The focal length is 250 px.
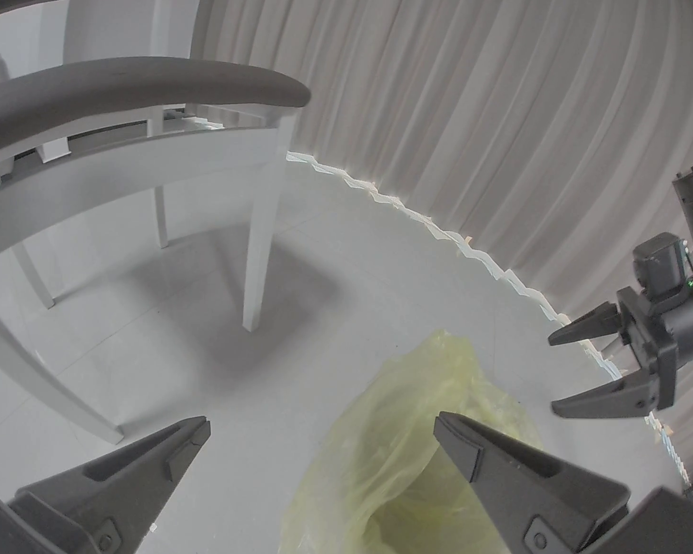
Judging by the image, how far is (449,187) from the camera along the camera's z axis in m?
1.182

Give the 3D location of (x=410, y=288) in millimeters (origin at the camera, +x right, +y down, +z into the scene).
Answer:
(211, 36, 809)

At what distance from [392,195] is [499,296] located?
0.751 metres

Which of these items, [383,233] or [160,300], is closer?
[160,300]

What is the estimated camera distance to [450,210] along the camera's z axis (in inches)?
47.51

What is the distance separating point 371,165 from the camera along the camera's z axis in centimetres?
132.8

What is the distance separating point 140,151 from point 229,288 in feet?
1.476

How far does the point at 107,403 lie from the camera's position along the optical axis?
26.2 cm

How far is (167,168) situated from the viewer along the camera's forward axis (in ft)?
0.541

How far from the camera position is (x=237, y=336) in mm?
466

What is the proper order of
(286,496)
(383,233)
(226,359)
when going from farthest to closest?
(383,233) → (226,359) → (286,496)

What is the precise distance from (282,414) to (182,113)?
2416 millimetres

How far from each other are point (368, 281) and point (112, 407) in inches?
27.56

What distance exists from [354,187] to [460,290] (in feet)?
2.672

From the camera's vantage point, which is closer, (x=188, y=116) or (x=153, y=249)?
(x=153, y=249)

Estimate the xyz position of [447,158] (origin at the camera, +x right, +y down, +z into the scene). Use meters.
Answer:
(0.498, -0.578, 1.120)

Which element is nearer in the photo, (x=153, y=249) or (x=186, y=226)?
(x=153, y=249)

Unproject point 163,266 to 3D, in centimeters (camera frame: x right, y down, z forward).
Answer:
(-45.5, -3.4, 51.7)

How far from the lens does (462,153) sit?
1095 millimetres

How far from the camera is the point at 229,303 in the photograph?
0.516 metres

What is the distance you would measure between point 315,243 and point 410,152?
779mm

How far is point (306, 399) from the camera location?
0.424 meters

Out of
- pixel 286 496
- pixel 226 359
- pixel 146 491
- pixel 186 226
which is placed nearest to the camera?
pixel 146 491
